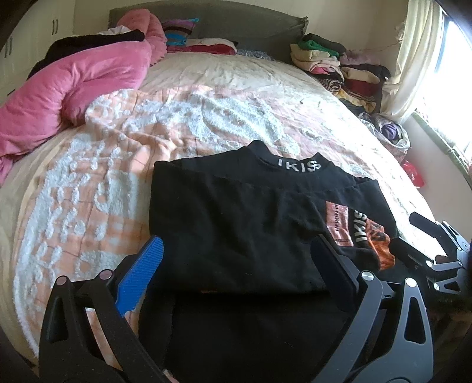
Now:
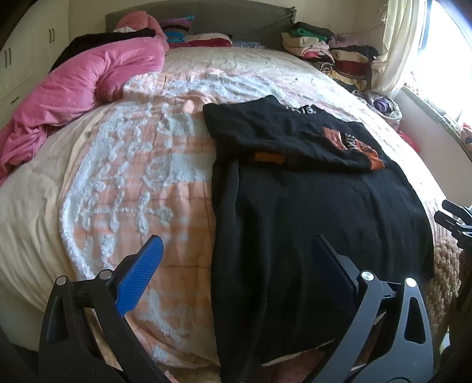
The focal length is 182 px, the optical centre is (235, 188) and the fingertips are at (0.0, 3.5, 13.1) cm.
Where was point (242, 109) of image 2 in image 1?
[207, 176]
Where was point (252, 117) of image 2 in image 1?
[218, 196]
